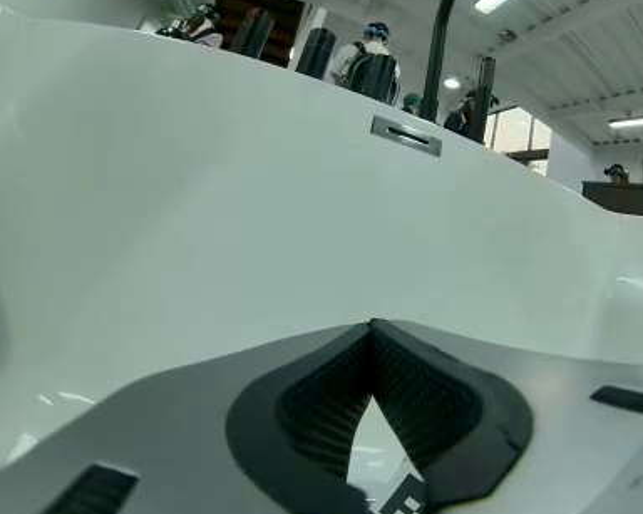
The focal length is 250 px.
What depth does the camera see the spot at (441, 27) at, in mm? 279 millimeters
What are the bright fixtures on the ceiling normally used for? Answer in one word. Lighting
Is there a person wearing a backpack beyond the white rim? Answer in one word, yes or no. Yes
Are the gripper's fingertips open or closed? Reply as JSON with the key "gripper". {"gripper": "closed"}
